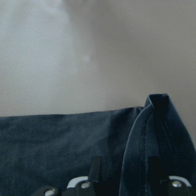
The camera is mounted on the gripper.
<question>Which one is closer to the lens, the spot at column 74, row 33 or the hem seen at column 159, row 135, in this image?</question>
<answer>Between the spot at column 74, row 33 and the hem seen at column 159, row 135, the one closer to the camera is the hem seen at column 159, row 135.</answer>
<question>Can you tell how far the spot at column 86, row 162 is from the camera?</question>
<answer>The depth of the spot at column 86, row 162 is 18.5 centimeters.</answer>
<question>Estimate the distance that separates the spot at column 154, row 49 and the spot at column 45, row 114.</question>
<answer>distance from the spot at column 154, row 49 to the spot at column 45, row 114 is roughly 18.8 centimeters</answer>
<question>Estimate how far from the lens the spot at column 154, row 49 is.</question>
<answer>Seen from the camera, the spot at column 154, row 49 lies at a depth of 29.0 centimeters.</answer>
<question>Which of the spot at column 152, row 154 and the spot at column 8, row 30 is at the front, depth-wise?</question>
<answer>Looking at the spot at column 152, row 154 and the spot at column 8, row 30, what sits nearer the lens is the spot at column 152, row 154.</answer>
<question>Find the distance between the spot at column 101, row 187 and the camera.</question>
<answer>From the lens, the spot at column 101, row 187 is about 11.5 centimeters away.</answer>
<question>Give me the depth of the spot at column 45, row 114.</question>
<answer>Judging by eye, the spot at column 45, row 114 is 22.3 centimeters from the camera.</answer>
